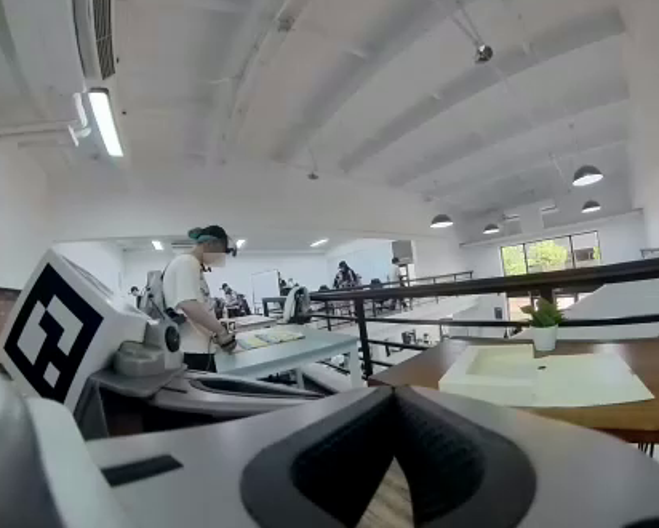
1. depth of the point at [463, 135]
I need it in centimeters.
359.4
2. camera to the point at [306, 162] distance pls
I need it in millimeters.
4608
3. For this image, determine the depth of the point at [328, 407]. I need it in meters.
0.084
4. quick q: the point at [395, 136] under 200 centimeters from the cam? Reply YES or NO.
NO
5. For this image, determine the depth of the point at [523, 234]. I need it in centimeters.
481.2
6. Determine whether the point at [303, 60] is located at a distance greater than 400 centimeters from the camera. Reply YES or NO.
NO
